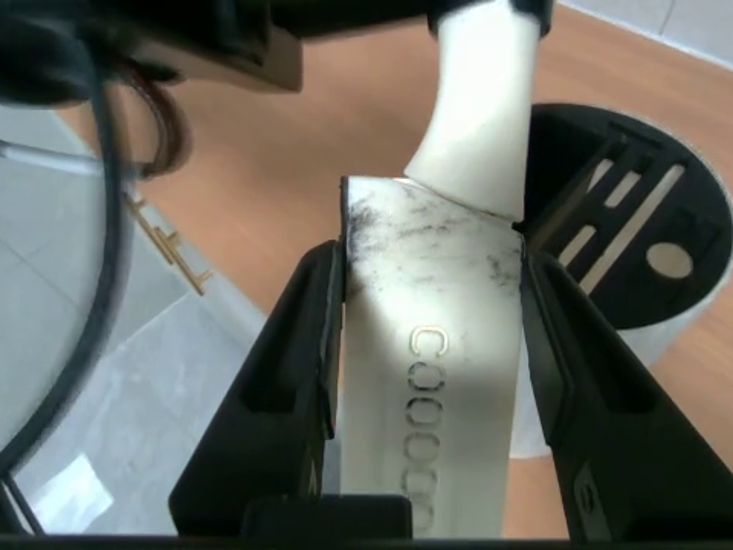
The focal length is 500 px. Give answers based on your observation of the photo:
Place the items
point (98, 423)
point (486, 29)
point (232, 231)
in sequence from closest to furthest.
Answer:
point (486, 29)
point (232, 231)
point (98, 423)

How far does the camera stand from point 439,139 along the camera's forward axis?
5.00 inches

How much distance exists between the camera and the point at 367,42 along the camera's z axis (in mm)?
705

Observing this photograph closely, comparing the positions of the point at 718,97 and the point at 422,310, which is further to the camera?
the point at 718,97

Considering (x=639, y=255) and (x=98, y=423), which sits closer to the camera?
(x=639, y=255)

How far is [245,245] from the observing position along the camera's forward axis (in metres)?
0.51

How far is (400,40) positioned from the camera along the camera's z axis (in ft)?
2.31

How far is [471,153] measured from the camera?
4.96 inches

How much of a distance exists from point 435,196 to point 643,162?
18.8cm

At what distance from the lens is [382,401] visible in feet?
0.42

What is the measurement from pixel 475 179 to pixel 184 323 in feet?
4.75

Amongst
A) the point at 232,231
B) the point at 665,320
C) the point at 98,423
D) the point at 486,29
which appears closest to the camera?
the point at 486,29

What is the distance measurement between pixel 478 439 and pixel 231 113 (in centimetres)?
60.0

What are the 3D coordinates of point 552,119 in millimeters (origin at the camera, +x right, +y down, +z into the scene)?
(104, -87, 275)

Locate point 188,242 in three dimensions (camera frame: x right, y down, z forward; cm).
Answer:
(-18.0, -3.3, 51.7)

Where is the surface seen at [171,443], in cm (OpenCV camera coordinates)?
(-49.9, 43.3, 131.0)

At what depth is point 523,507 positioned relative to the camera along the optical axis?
34.3 centimetres

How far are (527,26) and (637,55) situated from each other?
0.64 metres

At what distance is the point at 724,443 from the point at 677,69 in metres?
0.47

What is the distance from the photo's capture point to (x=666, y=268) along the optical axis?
8.72 inches

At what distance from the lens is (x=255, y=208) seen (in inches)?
21.13

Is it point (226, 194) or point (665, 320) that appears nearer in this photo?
point (665, 320)

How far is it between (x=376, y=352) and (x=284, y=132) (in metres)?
0.53
